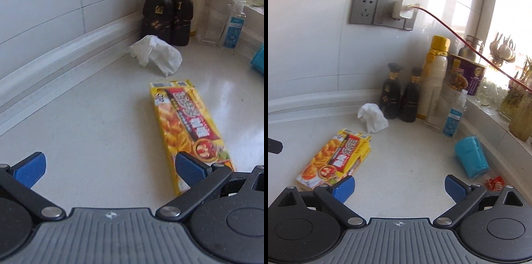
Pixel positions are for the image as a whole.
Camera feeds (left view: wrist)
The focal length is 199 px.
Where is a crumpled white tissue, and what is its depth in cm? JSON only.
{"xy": [157, 53], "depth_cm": 32.4}
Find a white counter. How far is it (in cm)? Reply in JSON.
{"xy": [91, 118], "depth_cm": 27.7}
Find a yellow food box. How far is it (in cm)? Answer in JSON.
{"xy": [190, 129], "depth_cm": 23.2}
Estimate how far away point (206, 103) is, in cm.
29.2
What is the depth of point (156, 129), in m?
0.262
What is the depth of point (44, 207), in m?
0.062
